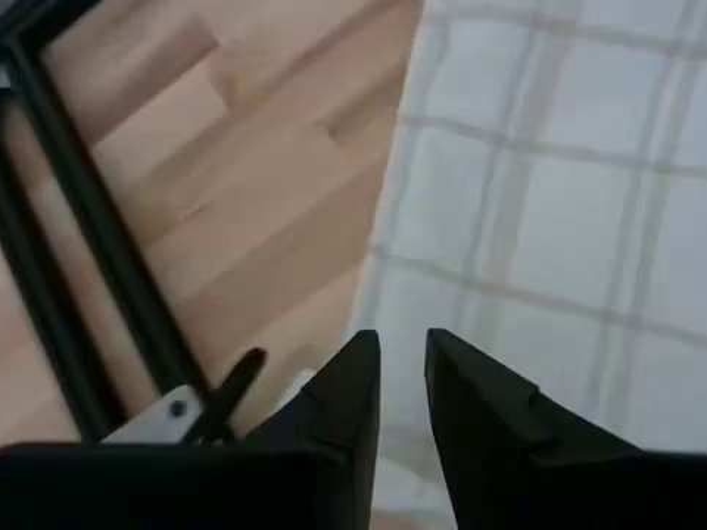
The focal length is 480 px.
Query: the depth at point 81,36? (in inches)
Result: Close to 13.6 inches.
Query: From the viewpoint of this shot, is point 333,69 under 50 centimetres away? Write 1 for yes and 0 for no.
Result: 1
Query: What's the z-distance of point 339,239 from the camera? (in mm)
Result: About 274 millimetres.
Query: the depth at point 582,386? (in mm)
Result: Depth: 233 millimetres.
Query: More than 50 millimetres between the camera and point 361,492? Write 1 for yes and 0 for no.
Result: 1
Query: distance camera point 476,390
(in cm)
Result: The camera is 7.1 centimetres from point 476,390.
